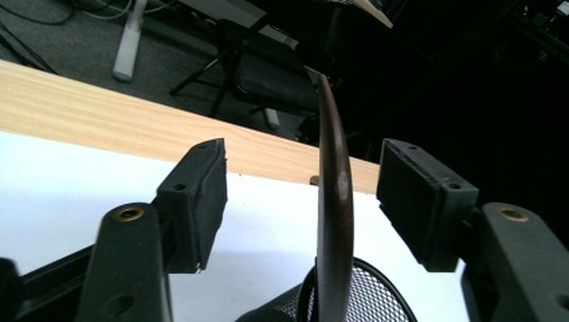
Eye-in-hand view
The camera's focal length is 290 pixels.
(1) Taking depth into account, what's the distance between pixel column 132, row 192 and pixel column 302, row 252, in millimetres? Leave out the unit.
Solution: 164
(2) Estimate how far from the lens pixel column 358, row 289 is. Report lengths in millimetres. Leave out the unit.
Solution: 181
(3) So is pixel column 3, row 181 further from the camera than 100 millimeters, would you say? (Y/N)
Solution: Y
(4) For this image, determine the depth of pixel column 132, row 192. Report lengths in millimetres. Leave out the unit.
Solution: 228
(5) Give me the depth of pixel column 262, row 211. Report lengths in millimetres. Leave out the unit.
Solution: 293
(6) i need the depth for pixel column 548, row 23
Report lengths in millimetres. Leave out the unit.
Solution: 986
